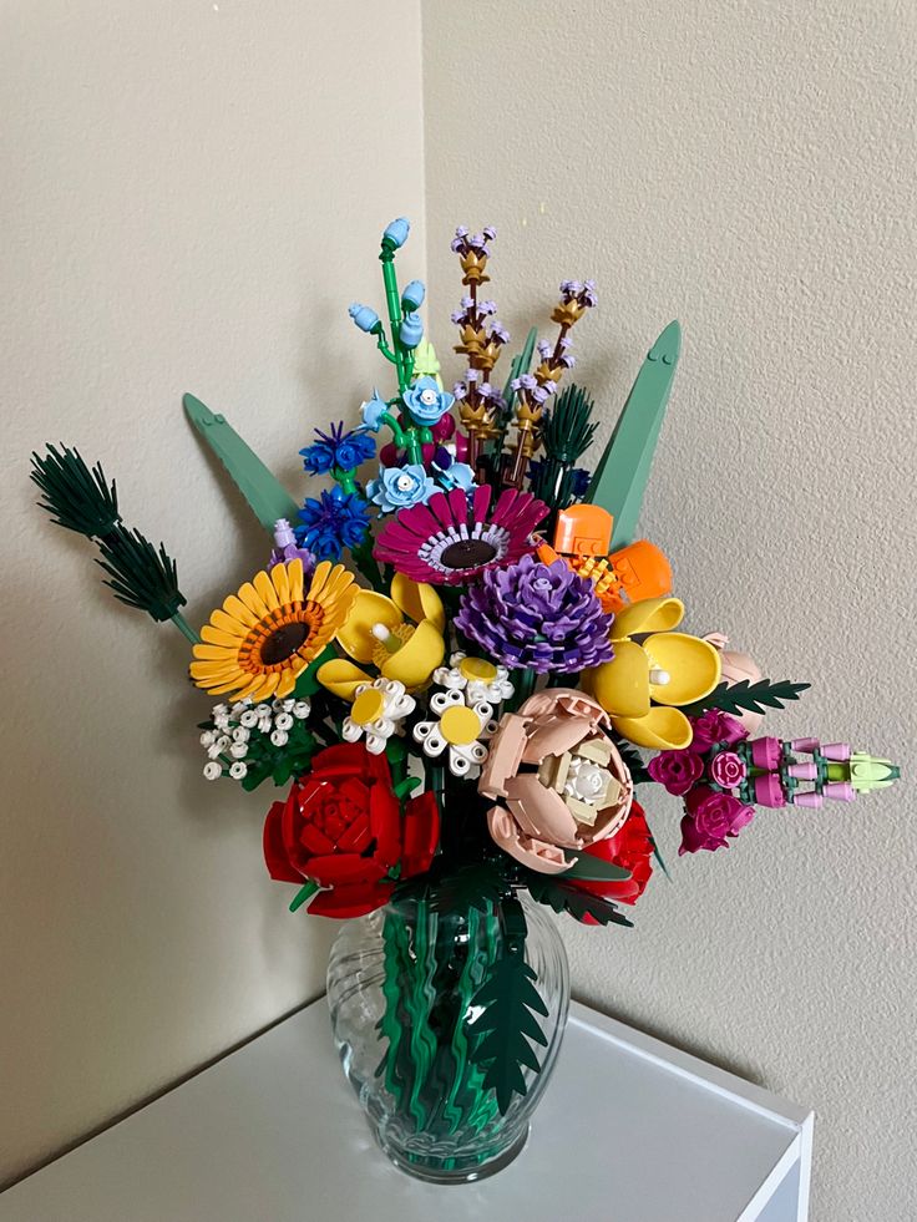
> Looking at this photo, what's the depth of the long green leaf at (636, 440)?
[A] 34 centimetres
[B] 59 centimetres
[C] 20 centimetres
[B] 59 centimetres
> Guess how far the lego flower bouquet at (467, 698) is from the lens.
[A] 28 centimetres
[B] 50 centimetres
[B] 50 centimetres
> Range to the pink gerbera daisy at (460, 535)?
[A] 99 centimetres
[B] 29 centimetres
[C] 53 centimetres
[D] 184 centimetres
[C] 53 centimetres
